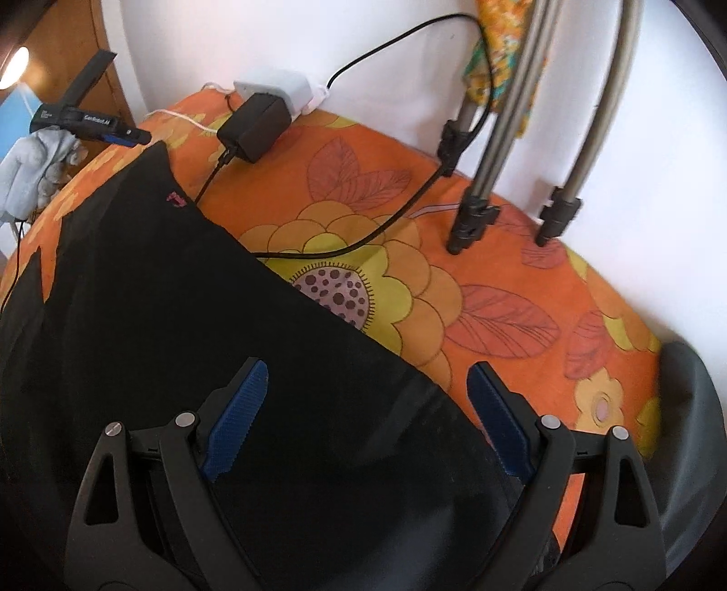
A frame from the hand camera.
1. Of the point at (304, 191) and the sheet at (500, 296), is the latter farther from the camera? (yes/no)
no
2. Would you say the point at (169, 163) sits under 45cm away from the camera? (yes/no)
yes
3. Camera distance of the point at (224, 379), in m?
about 0.132m
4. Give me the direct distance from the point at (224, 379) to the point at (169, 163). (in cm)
about 27.6cm
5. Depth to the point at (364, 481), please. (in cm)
about 11.0cm
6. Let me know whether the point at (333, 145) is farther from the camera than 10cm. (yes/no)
yes
